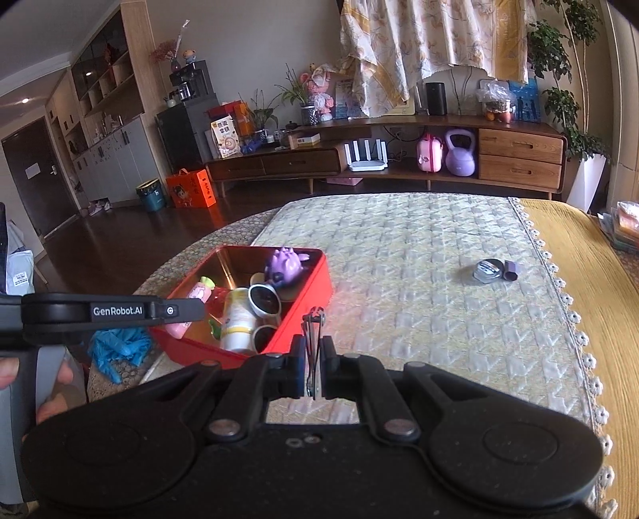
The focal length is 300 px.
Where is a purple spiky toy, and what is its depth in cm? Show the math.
Position in the image: (282, 271)
Opposite edges: (274, 286), (293, 250)
Apparent span = sqrt((293 - 274)^2 + (286 - 250)^2) = 41 px
True span: about 5.1 cm
Depth = focal length * true span / apparent span = 300 * 5.1 / 41 = 37.3 cm
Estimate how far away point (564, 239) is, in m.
0.39
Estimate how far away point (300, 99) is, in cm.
175.7
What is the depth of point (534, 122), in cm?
123.1
